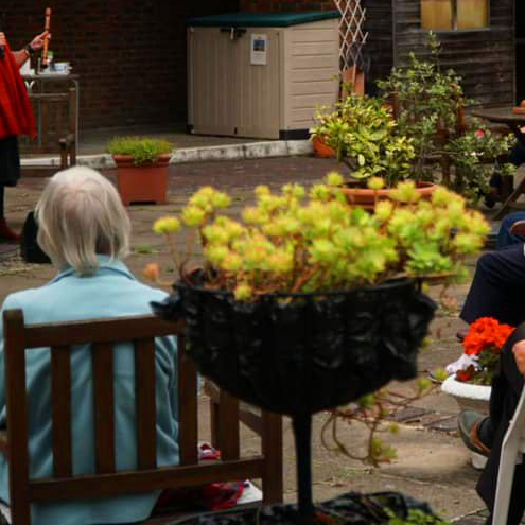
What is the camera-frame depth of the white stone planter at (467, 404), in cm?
560.5
